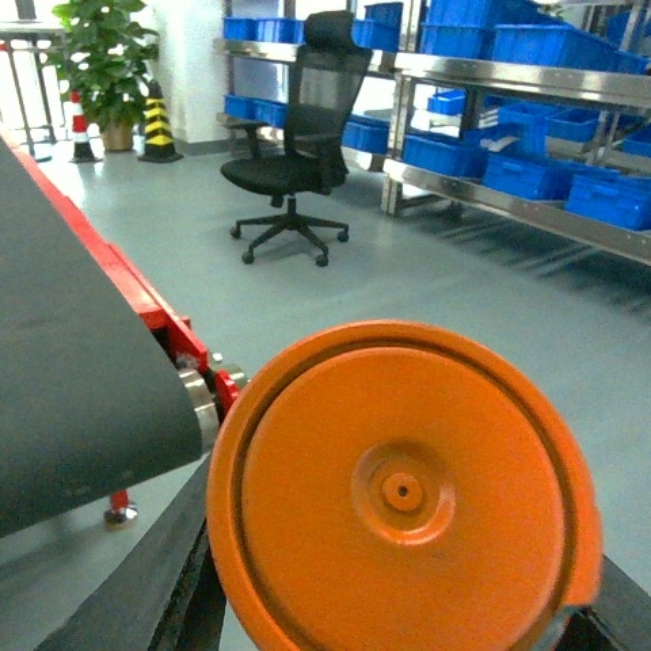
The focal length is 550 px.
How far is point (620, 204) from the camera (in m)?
2.239
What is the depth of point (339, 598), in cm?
6.4
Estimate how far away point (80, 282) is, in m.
0.663
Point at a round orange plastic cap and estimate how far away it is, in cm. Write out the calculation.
Location: (402, 502)
Endpoints: (208, 486), (592, 486)
Span in pixels = 592 - 208 = 384 px
Real span ≈ 4.6 cm
Distance from the camera = focal length * real span / span in pixels = 550 * 4.6 / 384 = 6.6 cm
